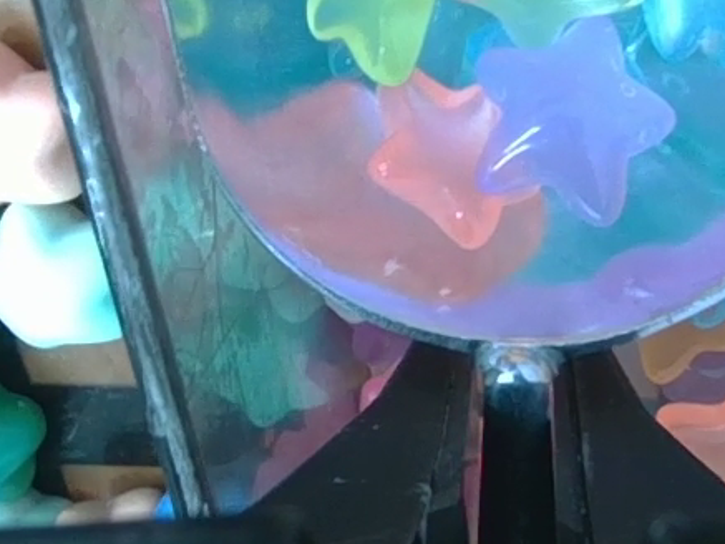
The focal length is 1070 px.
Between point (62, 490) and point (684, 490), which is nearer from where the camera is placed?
point (684, 490)

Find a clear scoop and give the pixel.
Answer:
[327,234]

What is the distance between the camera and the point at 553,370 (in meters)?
0.108

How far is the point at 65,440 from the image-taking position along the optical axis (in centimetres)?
18.6

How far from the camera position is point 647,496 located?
84 millimetres

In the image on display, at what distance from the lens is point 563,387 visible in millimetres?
114

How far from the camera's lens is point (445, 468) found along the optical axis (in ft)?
0.306

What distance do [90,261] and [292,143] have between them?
56mm

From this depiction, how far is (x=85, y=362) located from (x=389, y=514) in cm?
10.3

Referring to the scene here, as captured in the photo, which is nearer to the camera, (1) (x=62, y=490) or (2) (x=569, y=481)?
(2) (x=569, y=481)

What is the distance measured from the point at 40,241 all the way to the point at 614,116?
0.084m

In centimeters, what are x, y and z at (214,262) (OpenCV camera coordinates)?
(-1.7, -0.1, 13.6)

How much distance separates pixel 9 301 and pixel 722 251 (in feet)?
0.326

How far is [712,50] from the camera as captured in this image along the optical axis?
98mm

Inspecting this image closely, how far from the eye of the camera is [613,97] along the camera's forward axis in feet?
0.330

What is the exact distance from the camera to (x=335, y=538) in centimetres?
7.9

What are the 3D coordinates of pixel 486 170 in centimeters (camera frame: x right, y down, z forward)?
(1.3, -1.0, 10.4)

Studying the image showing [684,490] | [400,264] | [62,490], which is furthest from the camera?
[62,490]
